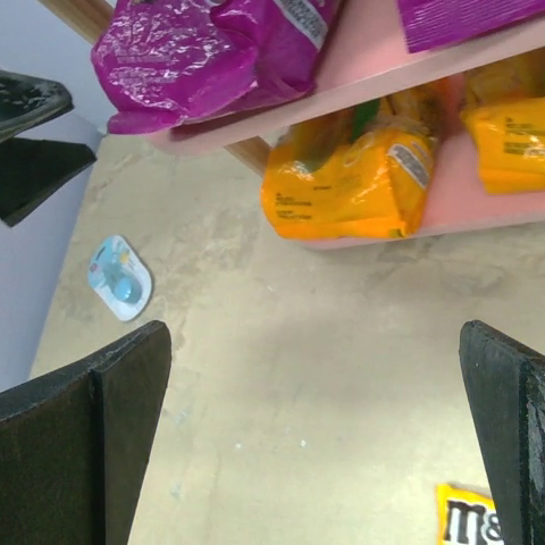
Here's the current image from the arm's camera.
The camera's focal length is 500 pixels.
Question: In the approach direction, what's the distance between the fingertips and the magenta bag near (199, 59)?
1) 0.407 m
2) 0.161 m
3) 0.256 m
4) 0.648 m
Answer: 2

